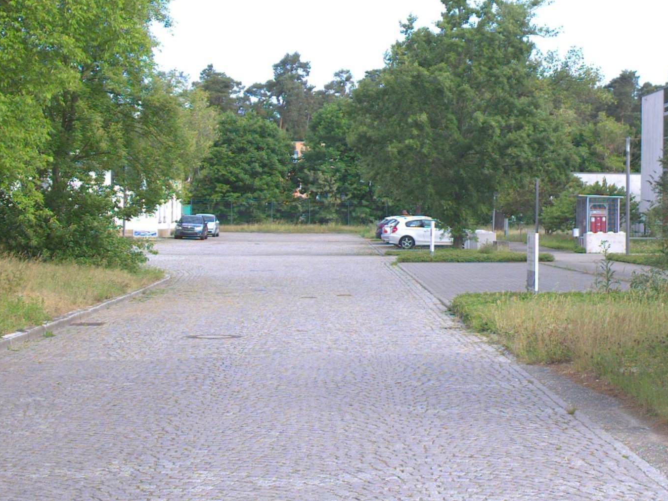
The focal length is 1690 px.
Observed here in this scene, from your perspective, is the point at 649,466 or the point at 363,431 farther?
the point at 363,431

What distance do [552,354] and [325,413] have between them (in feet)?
15.7

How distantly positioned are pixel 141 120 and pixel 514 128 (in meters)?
26.6

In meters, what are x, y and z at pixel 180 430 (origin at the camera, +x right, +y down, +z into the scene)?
(-1.15, 1.34, 12.80)

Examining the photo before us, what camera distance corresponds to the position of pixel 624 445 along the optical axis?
11.8 metres

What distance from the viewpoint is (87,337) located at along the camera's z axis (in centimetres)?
2383

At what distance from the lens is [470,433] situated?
1248 centimetres

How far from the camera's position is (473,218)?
6619 centimetres

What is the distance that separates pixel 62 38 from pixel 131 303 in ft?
16.4

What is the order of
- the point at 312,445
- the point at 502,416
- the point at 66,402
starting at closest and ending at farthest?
the point at 312,445 < the point at 502,416 < the point at 66,402

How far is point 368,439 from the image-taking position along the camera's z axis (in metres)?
12.1

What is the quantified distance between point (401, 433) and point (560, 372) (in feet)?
17.8

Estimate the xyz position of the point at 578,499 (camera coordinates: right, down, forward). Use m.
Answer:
(1.37, 1.39, 9.49)

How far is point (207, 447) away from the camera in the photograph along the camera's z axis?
11778 millimetres

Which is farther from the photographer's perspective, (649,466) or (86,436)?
(86,436)

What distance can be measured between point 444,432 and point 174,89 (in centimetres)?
2592

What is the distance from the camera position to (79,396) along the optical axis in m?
15.5

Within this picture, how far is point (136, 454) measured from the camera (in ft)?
37.8

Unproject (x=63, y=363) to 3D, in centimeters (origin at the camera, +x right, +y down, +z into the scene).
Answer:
(-310, 129, 1953)

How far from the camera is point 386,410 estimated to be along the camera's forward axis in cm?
1400

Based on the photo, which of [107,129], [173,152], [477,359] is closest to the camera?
[477,359]

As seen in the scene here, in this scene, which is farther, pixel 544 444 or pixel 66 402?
pixel 66 402

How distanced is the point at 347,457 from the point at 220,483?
1328 mm
